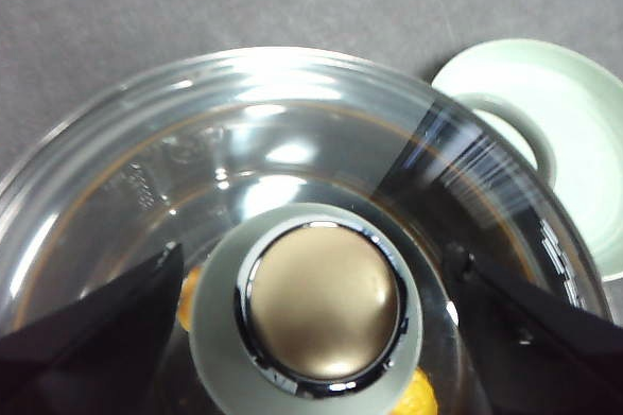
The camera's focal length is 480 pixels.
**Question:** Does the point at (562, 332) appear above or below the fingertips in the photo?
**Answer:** below

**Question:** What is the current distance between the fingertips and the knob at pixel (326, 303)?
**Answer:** 0.014 meters

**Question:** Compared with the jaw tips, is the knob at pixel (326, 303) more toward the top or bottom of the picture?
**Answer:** bottom

